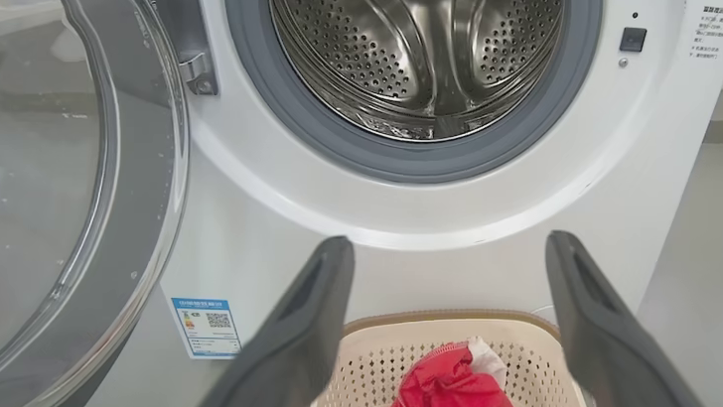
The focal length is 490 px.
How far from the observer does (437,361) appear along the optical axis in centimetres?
44.3

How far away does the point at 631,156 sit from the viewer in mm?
440

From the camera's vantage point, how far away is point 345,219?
1.827ft

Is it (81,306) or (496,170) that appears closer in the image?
(81,306)

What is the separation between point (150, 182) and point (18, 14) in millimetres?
118

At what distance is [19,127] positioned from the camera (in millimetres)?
305

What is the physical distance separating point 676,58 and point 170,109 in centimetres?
40.5

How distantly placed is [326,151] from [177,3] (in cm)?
18.3

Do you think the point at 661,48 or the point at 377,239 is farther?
the point at 377,239

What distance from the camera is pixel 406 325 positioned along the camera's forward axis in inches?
22.55

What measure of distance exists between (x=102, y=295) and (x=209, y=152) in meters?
0.20

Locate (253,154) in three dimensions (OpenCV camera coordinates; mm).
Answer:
(-106, -51, 522)

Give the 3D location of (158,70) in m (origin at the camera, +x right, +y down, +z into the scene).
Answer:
(-0.117, -0.079, 0.308)

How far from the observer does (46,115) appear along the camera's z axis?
12.53 inches

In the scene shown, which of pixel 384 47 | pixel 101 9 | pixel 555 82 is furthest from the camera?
pixel 384 47

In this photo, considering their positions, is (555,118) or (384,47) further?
(384,47)

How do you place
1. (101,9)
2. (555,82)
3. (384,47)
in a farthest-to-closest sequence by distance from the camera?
(384,47) > (555,82) > (101,9)

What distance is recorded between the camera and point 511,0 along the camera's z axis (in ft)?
2.18

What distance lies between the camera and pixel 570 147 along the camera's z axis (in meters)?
0.46

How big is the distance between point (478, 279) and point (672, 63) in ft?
1.02

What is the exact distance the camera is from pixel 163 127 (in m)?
0.33

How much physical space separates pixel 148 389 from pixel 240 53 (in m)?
0.47

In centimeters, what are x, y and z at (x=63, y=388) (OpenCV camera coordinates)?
(-14.8, 9.3, 28.3)
